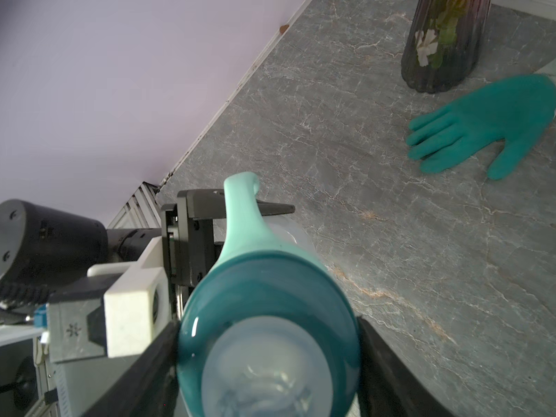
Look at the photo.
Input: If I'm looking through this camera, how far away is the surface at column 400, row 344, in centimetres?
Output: 33.8 centimetres.
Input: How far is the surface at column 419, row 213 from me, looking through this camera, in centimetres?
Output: 36.3 centimetres.
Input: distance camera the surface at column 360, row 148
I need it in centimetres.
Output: 41.7 centimetres.
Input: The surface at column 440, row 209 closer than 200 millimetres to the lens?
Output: Nope.
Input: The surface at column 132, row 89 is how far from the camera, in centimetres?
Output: 46.7 centimetres.
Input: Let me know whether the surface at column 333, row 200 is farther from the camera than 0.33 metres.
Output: Yep.
